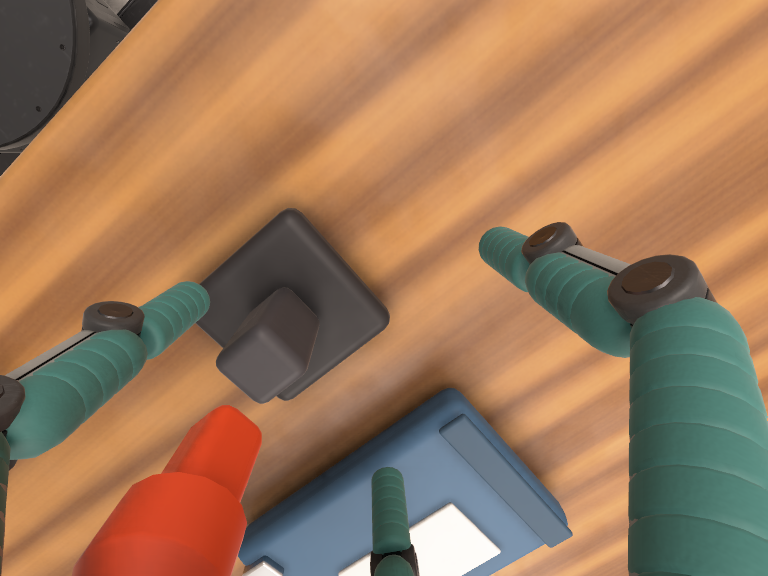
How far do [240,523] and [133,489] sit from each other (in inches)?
0.92

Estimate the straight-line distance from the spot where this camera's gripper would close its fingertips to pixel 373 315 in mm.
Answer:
32

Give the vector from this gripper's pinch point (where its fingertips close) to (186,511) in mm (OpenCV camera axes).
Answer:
(-28, 16, -91)

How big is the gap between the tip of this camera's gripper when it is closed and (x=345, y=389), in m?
0.074

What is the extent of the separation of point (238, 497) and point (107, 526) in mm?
26

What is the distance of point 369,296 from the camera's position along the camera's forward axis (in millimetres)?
193

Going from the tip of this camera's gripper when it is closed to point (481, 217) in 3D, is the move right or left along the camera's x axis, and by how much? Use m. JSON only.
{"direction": "right", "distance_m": 0.061}

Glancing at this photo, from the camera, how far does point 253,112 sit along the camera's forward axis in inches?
6.94

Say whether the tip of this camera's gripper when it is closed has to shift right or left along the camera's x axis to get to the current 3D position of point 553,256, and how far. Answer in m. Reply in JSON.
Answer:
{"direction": "right", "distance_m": 0.056}

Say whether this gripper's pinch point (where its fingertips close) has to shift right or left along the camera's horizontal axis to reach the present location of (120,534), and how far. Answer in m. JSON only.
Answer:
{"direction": "left", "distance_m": 0.037}

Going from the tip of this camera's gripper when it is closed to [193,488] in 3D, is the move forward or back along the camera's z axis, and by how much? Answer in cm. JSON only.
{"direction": "back", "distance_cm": 8.6}

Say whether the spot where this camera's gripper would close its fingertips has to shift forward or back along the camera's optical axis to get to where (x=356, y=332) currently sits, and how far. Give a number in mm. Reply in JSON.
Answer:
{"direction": "forward", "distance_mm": 32}

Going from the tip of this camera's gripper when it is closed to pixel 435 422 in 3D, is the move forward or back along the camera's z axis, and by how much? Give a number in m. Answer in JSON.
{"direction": "forward", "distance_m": 0.046}

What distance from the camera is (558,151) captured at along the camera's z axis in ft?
0.616

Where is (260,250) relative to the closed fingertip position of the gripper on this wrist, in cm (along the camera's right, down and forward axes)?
(-4.8, -4.5, 1.5)

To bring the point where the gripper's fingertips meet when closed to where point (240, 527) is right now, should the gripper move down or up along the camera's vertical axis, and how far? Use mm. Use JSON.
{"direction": "down", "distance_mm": 25}

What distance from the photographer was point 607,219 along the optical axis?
200mm

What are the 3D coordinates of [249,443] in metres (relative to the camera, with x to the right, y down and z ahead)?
(-0.037, 0.043, 0.104)

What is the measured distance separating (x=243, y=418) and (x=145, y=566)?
45mm

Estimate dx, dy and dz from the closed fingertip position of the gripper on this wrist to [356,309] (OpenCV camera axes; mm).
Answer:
(-4, -16, 27)
